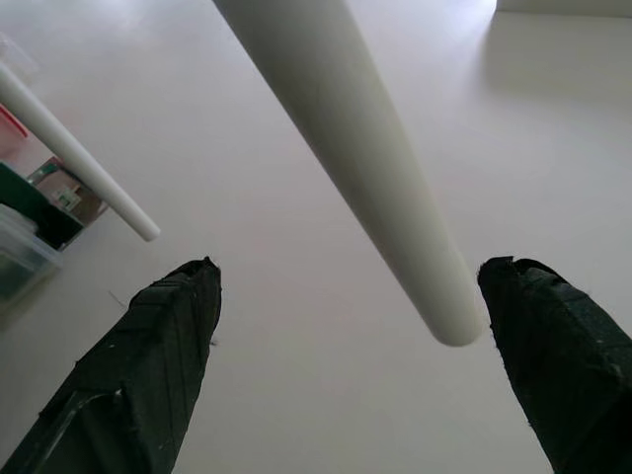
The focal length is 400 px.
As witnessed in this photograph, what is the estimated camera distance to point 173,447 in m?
0.074

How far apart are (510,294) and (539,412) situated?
0.024 meters

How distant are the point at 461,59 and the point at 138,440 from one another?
27.34 inches

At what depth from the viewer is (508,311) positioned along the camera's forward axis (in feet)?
0.292

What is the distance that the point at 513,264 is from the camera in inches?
3.73

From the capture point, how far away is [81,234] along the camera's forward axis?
2.208 ft

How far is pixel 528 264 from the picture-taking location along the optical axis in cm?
9.4

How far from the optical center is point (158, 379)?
68 mm

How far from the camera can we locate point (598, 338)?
66mm

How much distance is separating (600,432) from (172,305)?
0.076m

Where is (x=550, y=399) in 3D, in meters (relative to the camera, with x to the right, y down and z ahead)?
(0.043, 0.031, 0.074)

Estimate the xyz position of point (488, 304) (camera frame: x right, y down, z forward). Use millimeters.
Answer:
(43, 18, 100)

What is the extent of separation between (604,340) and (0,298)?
765 millimetres

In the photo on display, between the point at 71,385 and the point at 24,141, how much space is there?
1.042m

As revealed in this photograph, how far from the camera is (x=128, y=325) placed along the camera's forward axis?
71 mm

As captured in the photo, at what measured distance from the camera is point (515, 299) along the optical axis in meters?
0.085

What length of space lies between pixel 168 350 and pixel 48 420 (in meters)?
0.020

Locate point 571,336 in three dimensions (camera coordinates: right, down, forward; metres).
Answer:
(0.044, 0.018, 0.069)
